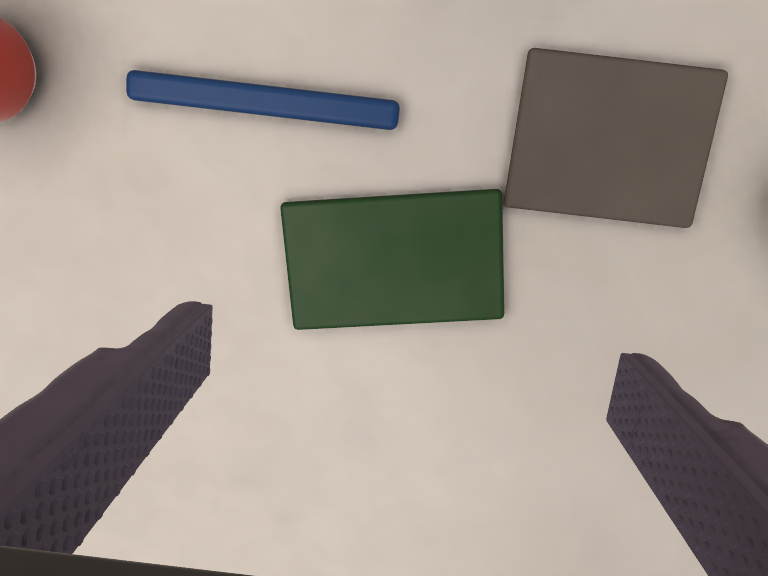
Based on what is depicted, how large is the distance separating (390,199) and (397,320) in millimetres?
67

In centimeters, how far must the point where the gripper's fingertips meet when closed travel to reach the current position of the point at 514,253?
16.2

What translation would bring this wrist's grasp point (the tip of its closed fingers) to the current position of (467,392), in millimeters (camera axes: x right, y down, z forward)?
(39, 36, 166)

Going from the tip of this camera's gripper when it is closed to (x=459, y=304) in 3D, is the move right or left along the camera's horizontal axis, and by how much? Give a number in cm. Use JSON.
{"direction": "right", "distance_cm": 3.2}

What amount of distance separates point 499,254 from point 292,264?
0.366 ft

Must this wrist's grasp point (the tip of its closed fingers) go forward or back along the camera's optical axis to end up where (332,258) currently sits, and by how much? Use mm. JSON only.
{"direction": "forward", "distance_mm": 142}

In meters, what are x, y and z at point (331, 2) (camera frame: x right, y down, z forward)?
(-0.026, -0.142, 0.320)

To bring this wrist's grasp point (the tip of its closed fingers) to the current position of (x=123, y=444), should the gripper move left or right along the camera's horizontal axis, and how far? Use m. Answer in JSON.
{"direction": "left", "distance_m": 0.067}

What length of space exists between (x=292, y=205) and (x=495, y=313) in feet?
0.408

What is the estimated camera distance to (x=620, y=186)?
33.3 cm

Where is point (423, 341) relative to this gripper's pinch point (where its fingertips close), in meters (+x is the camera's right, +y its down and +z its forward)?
(0.013, 0.006, 0.159)

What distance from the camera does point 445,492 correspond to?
39.1cm

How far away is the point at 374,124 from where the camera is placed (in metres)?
0.328

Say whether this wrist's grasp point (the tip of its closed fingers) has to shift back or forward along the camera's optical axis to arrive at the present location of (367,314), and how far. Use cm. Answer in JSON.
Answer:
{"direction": "forward", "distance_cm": 14.9}

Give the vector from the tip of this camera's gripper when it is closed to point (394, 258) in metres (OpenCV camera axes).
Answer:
(-0.003, -0.040, 0.141)

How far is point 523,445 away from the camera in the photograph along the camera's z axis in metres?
0.381

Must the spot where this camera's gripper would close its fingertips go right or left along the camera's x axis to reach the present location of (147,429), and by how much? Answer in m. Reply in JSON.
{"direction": "left", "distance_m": 0.066}

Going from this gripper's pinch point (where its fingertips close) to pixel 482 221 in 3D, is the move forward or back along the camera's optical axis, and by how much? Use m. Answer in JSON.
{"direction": "forward", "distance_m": 0.134}

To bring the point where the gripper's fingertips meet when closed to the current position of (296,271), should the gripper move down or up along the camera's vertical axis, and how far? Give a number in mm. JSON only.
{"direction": "up", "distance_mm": 33}

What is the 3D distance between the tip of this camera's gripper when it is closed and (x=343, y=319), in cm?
15.4
